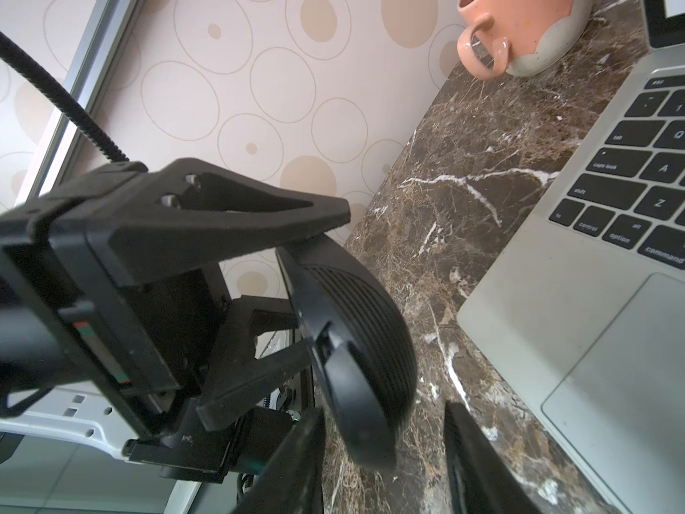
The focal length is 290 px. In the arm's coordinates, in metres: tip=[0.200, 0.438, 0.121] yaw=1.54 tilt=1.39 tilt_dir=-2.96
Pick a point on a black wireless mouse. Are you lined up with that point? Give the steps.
Black wireless mouse: pixel (358, 356)
Where the gripper would land if it went straight down: (386, 419)
Offset right in the image ≈ 0.016 m (measured in the arm's xy plane; from this camera angle, the point appears left of the landing spot)
Offset up in the image ≈ 0.005 m
Image right, in the arm's axes = (cos(yaw), sin(yaw)) = (cos(1.54), sin(1.54)) = (0.031, 1.000)
Image up, in the arm's axes = (-sin(yaw), cos(yaw)) = (-1.000, 0.031)
Move = offset right × image right + offset up × image up = 0.016 × (0.031, 1.000) + 0.005 × (-1.000, 0.031) = (-0.005, 0.016) m
Target = tip + move = (0.200, 0.438) + (-0.005, 0.016) = (0.195, 0.454) m
Length of the move = √((-0.005)² + 0.016²) = 0.017 m
Lined up (within 0.02 m)? 0.017 < 0.02, so yes
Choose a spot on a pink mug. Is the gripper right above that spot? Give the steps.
Pink mug: pixel (508, 40)
Where the gripper would land if it went straight down: (386, 419)
Offset right in the image ≈ 0.117 m
Offset up in the image ≈ 0.278 m
Image right, in the arm's axes = (cos(yaw), sin(yaw)) = (cos(1.54), sin(1.54)) = (0.031, 1.000)
Image up, in the arm's axes = (-sin(yaw), cos(yaw)) = (-1.000, 0.031)
Move = offset right × image right + offset up × image up = 0.117 × (0.031, 1.000) + 0.278 × (-1.000, 0.031) = (-0.274, 0.126) m
Target = tip + move = (0.200, 0.438) + (-0.274, 0.126) = (-0.074, 0.564) m
Length of the move = √((-0.274)² + 0.126²) = 0.302 m
Lined up (within 0.02 m)? 0.302 ≥ 0.02, so no
